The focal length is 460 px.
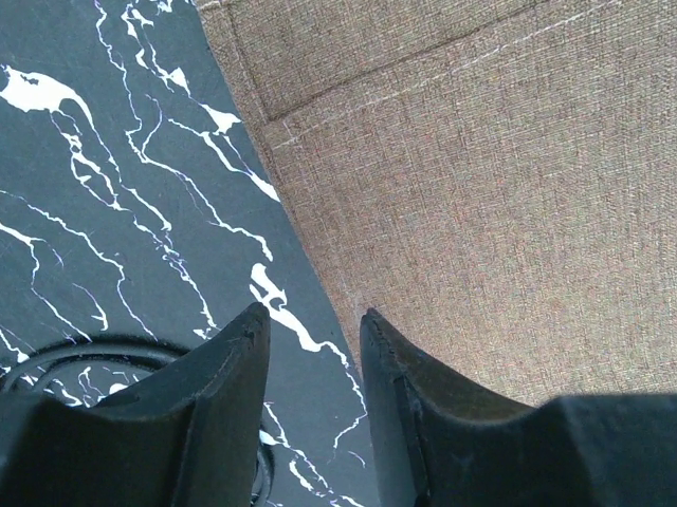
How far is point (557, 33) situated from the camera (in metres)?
0.144

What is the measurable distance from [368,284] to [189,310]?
3.25 inches

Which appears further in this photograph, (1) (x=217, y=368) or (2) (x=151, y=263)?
(2) (x=151, y=263)

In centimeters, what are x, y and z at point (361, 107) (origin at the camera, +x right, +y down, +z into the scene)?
(0.8, -5.0, 15.7)

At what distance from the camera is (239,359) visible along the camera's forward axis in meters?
0.096

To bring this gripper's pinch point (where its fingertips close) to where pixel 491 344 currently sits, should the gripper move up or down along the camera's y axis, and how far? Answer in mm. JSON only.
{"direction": "down", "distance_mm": 21}

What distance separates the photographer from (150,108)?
0.162 metres

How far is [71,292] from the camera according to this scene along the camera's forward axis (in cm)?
20.5

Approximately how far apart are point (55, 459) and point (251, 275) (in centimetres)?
16.0

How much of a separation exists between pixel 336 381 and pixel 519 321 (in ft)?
0.290

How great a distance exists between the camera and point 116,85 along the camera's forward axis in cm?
15.9

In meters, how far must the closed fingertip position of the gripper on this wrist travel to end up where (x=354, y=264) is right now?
0.044

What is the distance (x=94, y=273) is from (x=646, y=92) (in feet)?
0.731

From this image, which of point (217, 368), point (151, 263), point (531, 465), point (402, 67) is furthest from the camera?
point (151, 263)

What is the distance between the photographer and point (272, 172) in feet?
0.562

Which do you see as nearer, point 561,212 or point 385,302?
point 561,212

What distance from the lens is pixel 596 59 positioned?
0.147 metres

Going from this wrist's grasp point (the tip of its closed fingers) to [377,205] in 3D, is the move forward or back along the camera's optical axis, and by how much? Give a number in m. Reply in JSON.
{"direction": "forward", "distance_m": 0.026}

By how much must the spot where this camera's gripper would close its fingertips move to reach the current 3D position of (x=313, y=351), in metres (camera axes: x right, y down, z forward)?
(-0.003, 0.027, 0.064)

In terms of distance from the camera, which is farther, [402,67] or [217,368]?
[402,67]

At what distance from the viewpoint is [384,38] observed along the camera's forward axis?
147mm

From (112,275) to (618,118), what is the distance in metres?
0.206

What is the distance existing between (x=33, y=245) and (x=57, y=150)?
49 millimetres

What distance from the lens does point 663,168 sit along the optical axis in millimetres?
162

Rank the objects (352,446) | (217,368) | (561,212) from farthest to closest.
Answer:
(352,446) → (561,212) → (217,368)

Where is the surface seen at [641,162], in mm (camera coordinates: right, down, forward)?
(105, -32, 162)

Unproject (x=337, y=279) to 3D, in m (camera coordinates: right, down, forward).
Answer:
(0.000, 0.011, 0.190)
